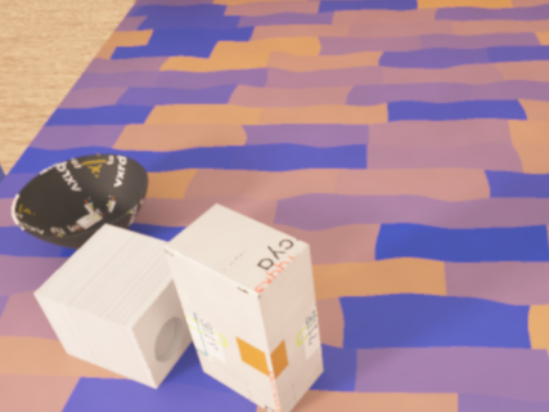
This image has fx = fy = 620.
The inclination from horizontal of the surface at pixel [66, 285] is 0°.
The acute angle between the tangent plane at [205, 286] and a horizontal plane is 90°.
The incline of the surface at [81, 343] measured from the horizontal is 90°.
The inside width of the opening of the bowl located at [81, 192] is 3.6 inches.
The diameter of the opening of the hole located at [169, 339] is 1.1 inches.
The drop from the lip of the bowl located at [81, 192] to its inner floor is 1.4 inches.
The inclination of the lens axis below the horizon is 39°.
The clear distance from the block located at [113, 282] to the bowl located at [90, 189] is 0.7 inches.
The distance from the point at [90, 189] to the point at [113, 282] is 6.1 inches.
